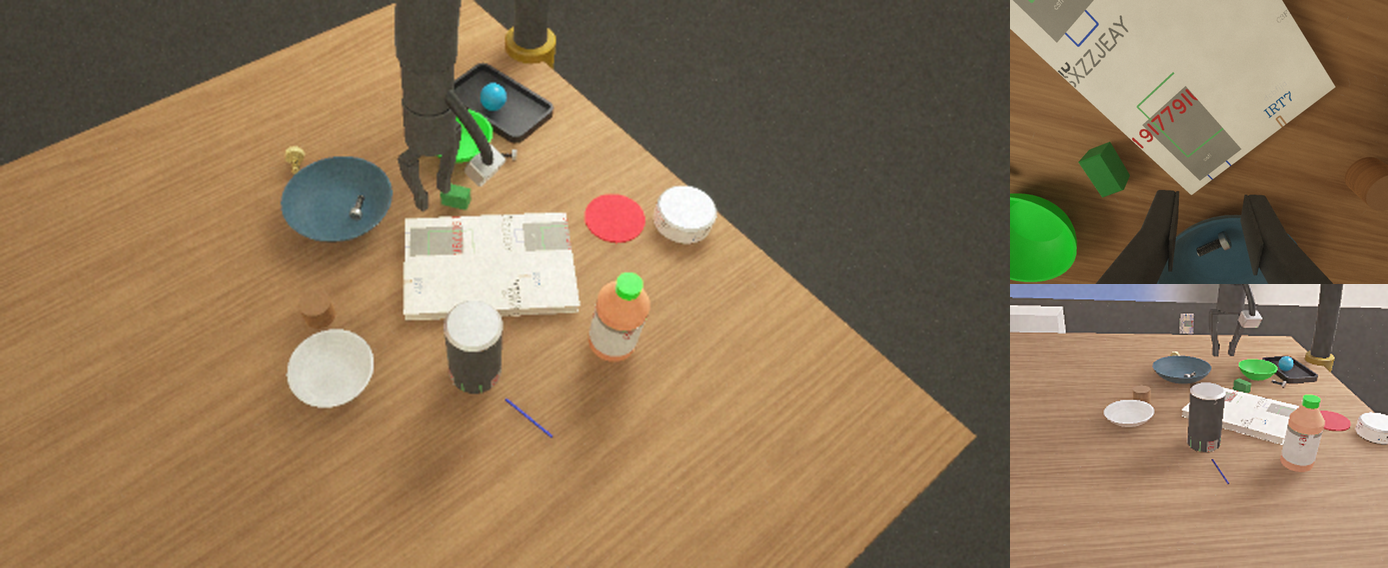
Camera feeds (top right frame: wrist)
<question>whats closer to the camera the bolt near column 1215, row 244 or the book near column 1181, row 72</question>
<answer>the book</answer>
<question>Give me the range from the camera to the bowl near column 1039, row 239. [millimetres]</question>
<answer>264mm</answer>
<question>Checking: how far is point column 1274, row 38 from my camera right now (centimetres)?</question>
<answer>17.9cm</answer>
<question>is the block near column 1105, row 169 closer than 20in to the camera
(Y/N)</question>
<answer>Y</answer>
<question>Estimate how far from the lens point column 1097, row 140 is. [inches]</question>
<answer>8.8in</answer>
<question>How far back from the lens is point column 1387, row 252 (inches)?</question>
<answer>11.8in</answer>
